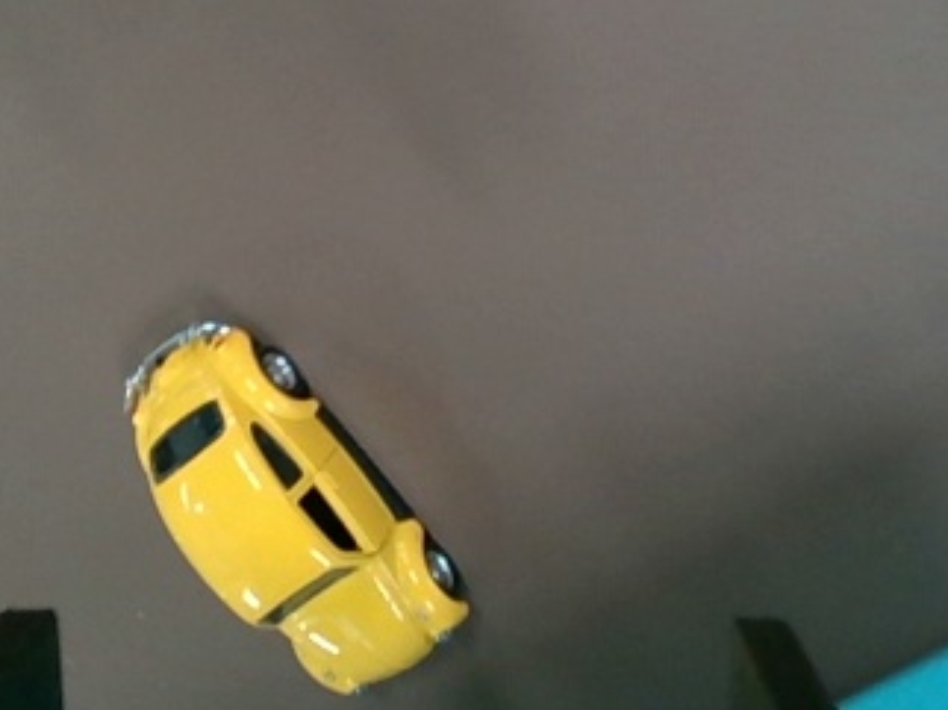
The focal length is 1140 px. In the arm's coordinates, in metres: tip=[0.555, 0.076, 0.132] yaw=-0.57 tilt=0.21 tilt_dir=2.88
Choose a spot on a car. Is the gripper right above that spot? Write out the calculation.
Car: at (295, 505)
Where the gripper would land: (533, 378)
Error right in the image ≈ -0.053 m
Error up in the image ≈ -0.026 m
Image right, in the arm's axes = (cos(yaw), sin(yaw)) = (cos(-0.57), sin(-0.57)) = (0.842, -0.540)
Image up, in the arm's axes = (-sin(yaw), cos(yaw)) = (0.540, 0.842)
Move = error right × image right + error up × image up = -0.053 × (0.842, -0.540) + (-0.026) × (0.540, 0.842) = (-0.059, 0.007) m
New position = tip + move = (0.555, 0.076) + (-0.059, 0.007) = (0.496, 0.083) m
Length of the move = √((-0.059)² + 0.007²) = 0.059 m
Lined up (within 0.02 m)? 0.059 ≥ 0.02, so no
